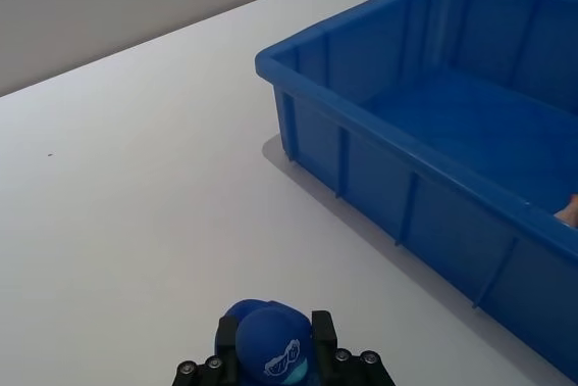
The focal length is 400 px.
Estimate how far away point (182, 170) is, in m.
0.287
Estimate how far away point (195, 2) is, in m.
0.463
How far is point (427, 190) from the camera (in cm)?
17.1
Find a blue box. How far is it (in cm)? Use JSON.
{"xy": [427, 102], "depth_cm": 29.2}
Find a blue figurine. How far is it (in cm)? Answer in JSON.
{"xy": [273, 333], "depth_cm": 16.0}
